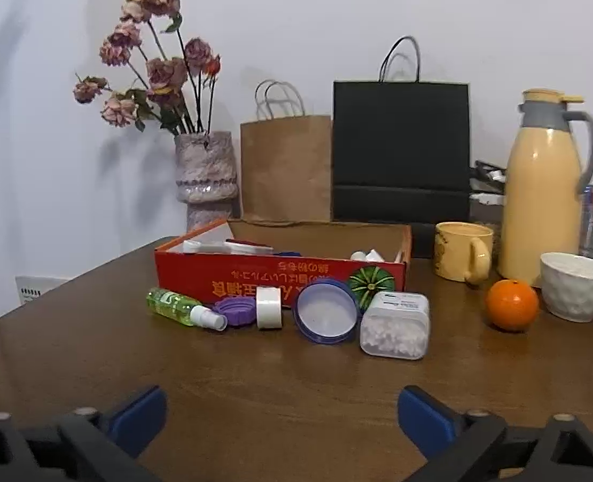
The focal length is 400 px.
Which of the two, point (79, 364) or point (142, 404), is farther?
point (79, 364)

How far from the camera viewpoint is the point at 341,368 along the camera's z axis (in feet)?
1.16

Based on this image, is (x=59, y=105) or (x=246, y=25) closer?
(x=246, y=25)

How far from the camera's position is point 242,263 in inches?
19.06

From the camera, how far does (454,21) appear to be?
0.70 m

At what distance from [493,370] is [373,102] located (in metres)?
0.53

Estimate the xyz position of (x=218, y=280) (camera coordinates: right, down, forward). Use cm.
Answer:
(-9.9, 4.9, 50.1)

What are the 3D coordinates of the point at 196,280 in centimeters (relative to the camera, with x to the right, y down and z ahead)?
(-13.2, 5.1, 51.2)

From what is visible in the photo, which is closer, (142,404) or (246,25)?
(142,404)

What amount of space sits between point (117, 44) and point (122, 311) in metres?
0.52

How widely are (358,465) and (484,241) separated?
43.7cm

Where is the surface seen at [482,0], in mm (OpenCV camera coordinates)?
(393, -529, 669)

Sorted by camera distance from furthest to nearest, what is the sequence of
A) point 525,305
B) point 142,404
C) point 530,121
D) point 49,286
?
point 49,286 > point 530,121 > point 525,305 > point 142,404

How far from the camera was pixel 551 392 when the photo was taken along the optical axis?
28.7 centimetres

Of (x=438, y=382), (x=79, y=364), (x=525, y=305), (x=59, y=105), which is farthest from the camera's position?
(x=59, y=105)

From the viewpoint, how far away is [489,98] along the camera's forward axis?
722 millimetres

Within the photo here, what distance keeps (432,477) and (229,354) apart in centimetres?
34.6

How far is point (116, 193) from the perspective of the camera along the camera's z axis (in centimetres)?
102.2

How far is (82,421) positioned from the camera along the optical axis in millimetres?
75

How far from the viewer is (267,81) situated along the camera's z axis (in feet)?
2.77

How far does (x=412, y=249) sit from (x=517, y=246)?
208 millimetres

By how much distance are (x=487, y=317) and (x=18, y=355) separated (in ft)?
1.89

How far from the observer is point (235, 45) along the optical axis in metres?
0.84
